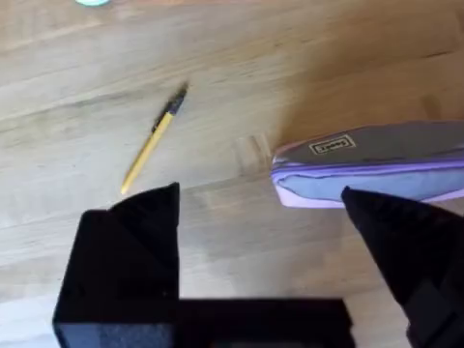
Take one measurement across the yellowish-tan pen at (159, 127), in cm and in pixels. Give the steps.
Real size ≈ 15.3 cm
Edge pixels: (121, 189), (186, 85)
Size in pixels = sqrt((186 - 121)^2 + (189 - 85)^2) = 123 px
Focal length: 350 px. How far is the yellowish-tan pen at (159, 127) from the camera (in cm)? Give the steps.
Depth = focal length * real size / size in pixels = 350 * 15.3 / 123 = 43.5 cm
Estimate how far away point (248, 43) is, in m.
0.434
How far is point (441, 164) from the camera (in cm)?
30.6
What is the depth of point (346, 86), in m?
0.415
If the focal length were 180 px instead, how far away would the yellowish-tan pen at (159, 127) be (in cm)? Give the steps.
Depth = focal length * real size / size in pixels = 180 * 15.3 / 123 = 22.4 cm
